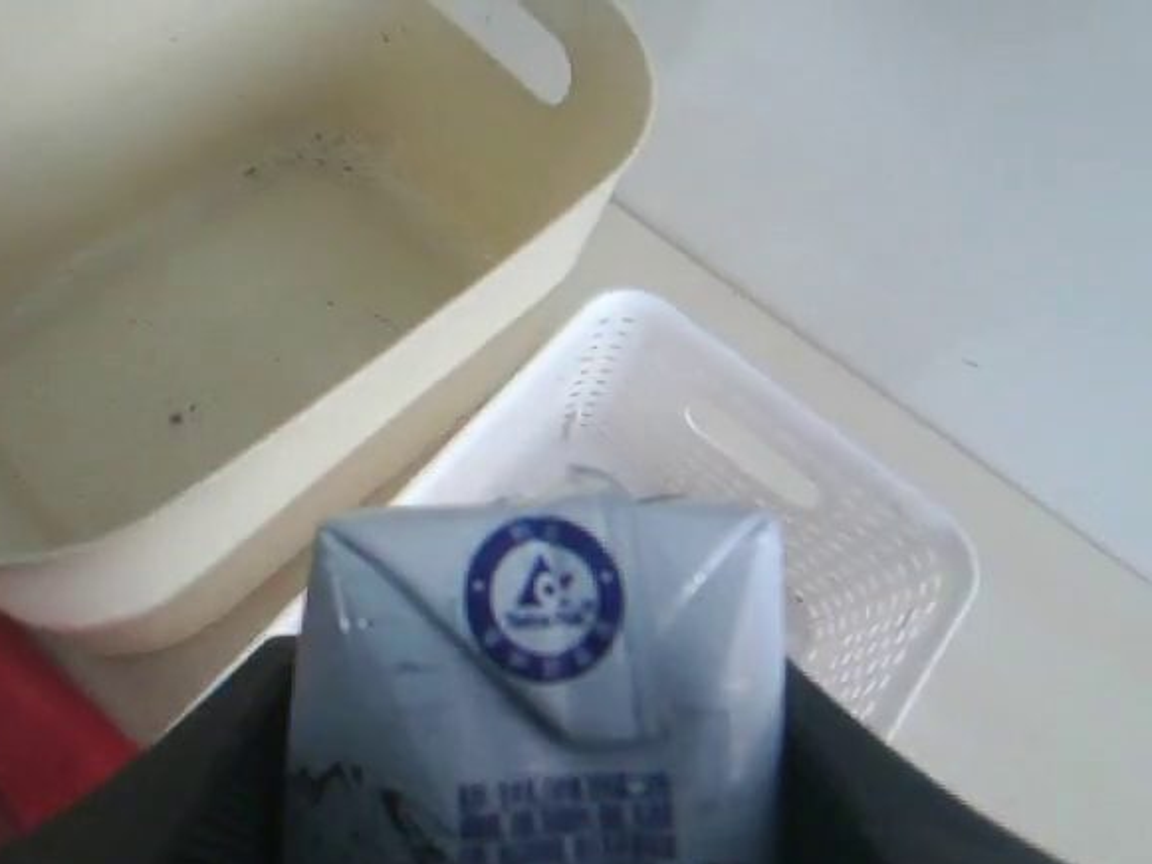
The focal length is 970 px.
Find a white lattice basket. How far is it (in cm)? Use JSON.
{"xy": [633, 397], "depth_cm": 35.4}
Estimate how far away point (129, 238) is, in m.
0.391
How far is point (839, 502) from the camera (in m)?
0.319
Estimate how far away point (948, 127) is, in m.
0.321
